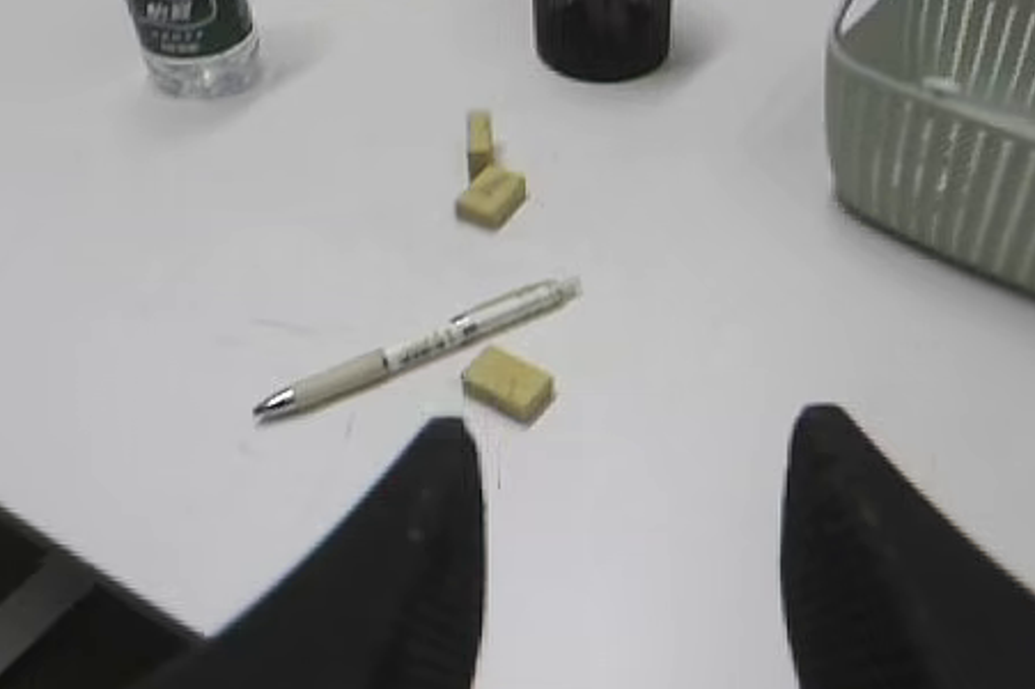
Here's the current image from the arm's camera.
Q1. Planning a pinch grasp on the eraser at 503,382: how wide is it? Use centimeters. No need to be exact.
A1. about 2 centimeters

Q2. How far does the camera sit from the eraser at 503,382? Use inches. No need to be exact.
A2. about 18 inches

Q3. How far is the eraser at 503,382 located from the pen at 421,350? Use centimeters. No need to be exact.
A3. about 4 centimeters

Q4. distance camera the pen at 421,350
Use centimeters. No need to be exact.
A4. about 47 centimeters

